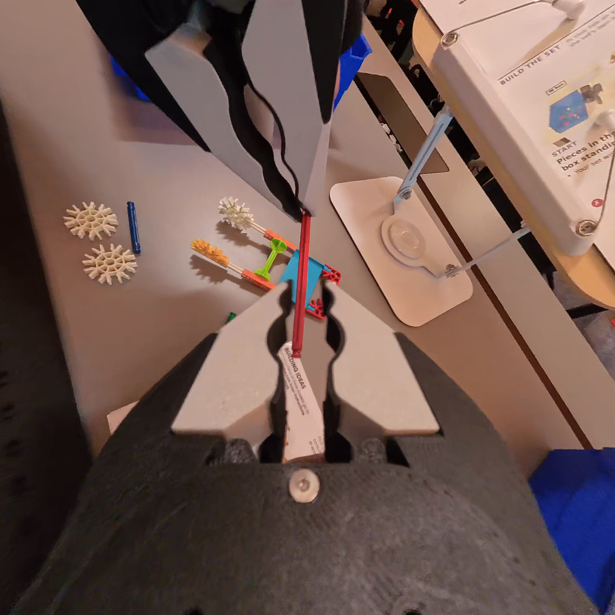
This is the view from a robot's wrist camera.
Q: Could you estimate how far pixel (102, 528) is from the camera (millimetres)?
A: 47
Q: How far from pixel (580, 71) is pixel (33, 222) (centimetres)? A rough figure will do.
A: 46
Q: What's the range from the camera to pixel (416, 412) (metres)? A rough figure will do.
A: 0.07
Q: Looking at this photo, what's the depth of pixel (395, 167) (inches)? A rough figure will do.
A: 17
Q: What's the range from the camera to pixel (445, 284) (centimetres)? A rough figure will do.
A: 37
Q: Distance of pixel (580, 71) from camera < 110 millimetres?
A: nope
